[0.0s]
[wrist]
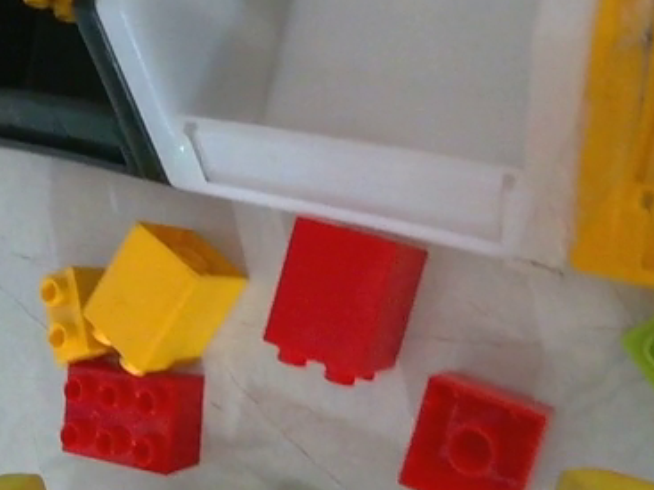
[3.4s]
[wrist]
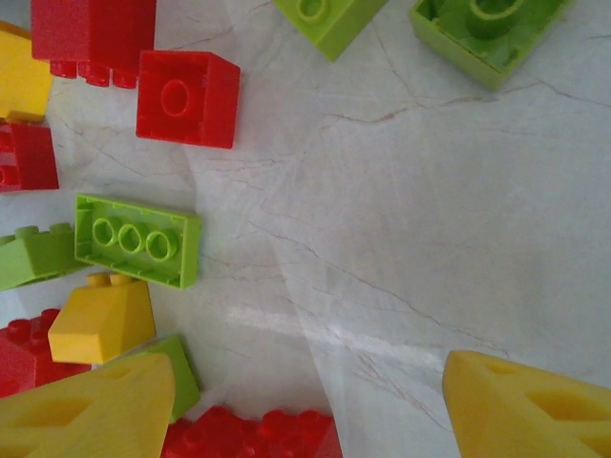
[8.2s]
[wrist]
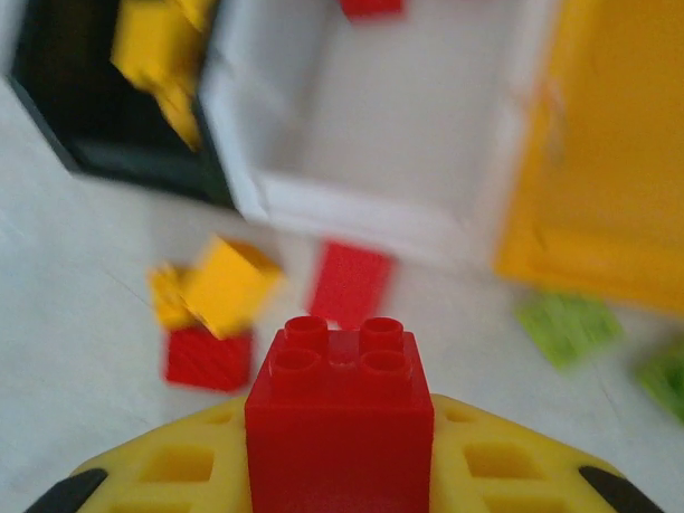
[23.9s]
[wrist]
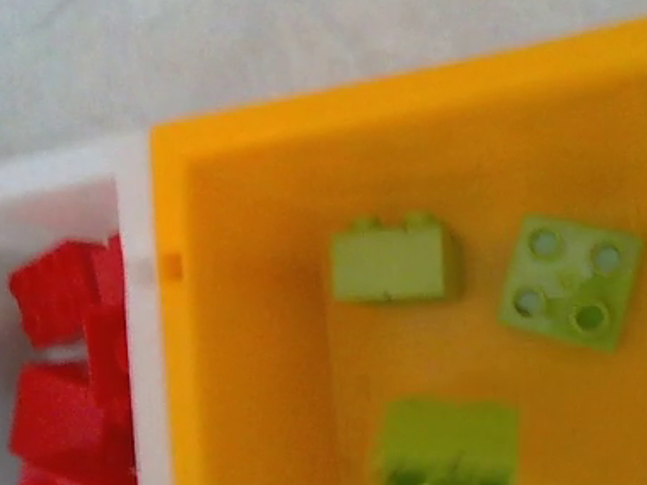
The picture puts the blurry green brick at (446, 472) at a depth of 16.8 centimetres.
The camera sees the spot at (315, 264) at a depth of 21.9 centimetres.
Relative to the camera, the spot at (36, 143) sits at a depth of 28.0 centimetres.
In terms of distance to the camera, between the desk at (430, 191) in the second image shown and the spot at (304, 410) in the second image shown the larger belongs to the spot at (304, 410) in the second image shown.
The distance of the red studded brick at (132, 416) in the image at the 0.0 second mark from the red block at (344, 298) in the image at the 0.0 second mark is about 9.3 centimetres.
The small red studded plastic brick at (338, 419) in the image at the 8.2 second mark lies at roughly 6.6 centimetres from the camera.
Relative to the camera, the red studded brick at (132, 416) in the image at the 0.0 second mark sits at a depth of 23.6 centimetres.
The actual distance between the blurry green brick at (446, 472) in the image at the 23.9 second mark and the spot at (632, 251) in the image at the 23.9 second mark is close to 7.4 centimetres.
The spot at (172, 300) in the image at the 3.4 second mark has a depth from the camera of 17.6 centimetres.
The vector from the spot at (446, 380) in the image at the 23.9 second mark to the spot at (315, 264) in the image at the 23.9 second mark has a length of 5.6 centimetres.
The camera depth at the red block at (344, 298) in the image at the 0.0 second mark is 19.5 centimetres.
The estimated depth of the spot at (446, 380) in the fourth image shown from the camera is 20.4 centimetres.
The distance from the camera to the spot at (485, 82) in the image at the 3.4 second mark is 11.2 centimetres.
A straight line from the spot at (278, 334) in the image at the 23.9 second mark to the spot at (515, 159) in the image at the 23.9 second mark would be 7.9 centimetres long.
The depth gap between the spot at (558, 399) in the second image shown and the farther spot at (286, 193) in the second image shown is 7.8 centimetres.
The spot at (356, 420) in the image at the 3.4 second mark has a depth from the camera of 14.9 centimetres.
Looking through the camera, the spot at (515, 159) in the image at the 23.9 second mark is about 16.4 centimetres away.
